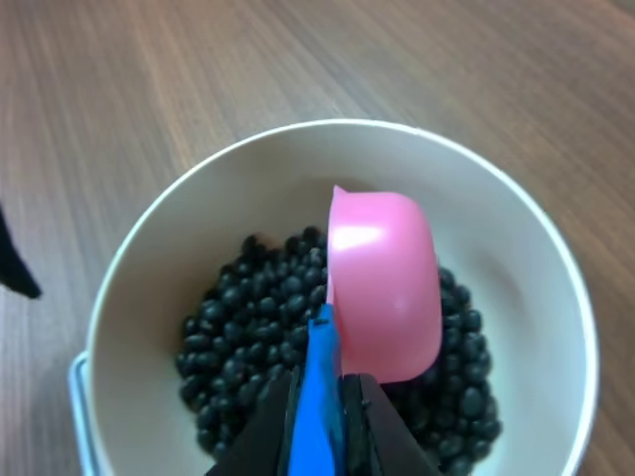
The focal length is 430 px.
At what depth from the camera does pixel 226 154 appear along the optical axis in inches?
7.24

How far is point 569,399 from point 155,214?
6.34 inches

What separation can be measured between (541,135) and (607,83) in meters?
0.07

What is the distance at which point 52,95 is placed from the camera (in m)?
0.39

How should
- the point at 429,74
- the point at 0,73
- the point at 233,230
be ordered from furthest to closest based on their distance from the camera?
the point at 0,73 > the point at 429,74 > the point at 233,230

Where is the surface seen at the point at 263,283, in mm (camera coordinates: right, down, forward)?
(-24, 21, 197)

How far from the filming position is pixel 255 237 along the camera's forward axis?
0.697 ft

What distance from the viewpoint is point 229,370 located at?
0.17m

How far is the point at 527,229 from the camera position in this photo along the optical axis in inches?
6.05

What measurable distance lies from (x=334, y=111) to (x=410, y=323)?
232 millimetres

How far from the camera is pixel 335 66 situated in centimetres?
35.5

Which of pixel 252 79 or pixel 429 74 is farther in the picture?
pixel 252 79

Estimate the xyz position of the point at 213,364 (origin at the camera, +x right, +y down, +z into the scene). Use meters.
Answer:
(-0.042, 0.052, 0.176)

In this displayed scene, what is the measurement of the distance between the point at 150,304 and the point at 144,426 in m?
0.05

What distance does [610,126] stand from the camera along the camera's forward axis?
0.29 metres

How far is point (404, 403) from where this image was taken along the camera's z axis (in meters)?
0.17

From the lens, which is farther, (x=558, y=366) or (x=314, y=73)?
(x=314, y=73)

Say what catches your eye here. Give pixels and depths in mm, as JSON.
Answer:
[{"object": "scoop", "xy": [382, 286], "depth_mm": 133}, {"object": "beans", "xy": [240, 345], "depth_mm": 185}]
